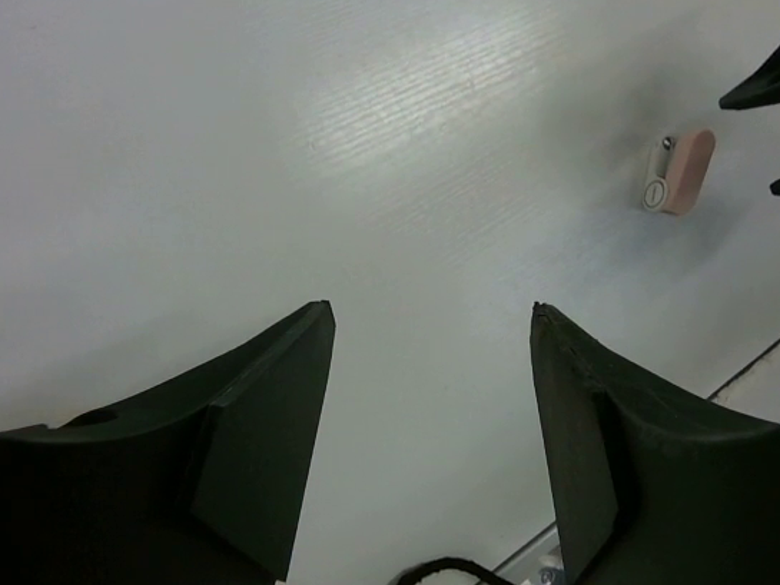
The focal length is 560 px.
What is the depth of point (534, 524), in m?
0.420
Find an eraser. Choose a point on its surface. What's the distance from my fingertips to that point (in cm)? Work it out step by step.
Where the fingertips would meet: pixel (426, 318), depth ≈ 14.9 cm
Eraser: pixel (676, 172), depth ≈ 40.8 cm
Forward = object depth - fingertip depth = 40.8 - 14.9 = 25.9 cm
Right of the fingertips ≈ 17.0 cm
Down from the fingertips ≈ -7.4 cm
Distance = √(forward² + right² + down²) = √(25.9² + 17.0² + (-7.4)²) = 31.9 cm
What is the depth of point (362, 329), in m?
0.363
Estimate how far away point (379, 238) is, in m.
0.363
